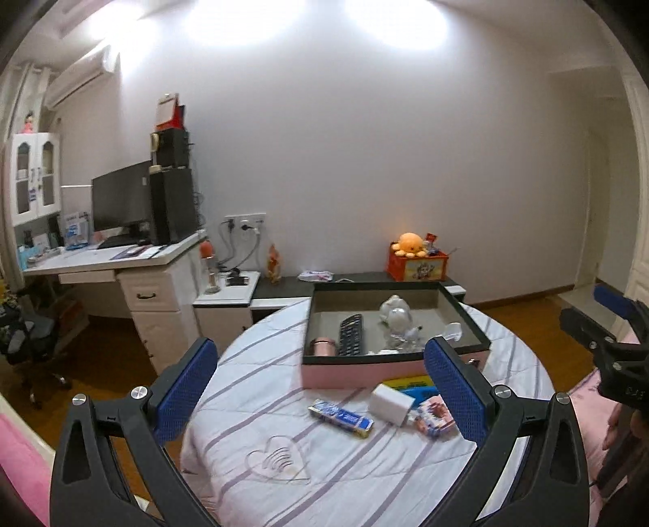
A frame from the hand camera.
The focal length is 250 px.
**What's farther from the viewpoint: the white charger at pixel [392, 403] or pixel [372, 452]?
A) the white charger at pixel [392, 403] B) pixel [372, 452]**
A) the white charger at pixel [392, 403]

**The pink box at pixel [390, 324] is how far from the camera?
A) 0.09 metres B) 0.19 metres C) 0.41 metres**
C) 0.41 metres

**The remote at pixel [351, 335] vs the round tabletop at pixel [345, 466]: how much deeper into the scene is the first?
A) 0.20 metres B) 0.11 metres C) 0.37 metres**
A) 0.20 metres

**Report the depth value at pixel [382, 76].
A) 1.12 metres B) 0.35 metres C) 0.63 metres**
A) 1.12 metres

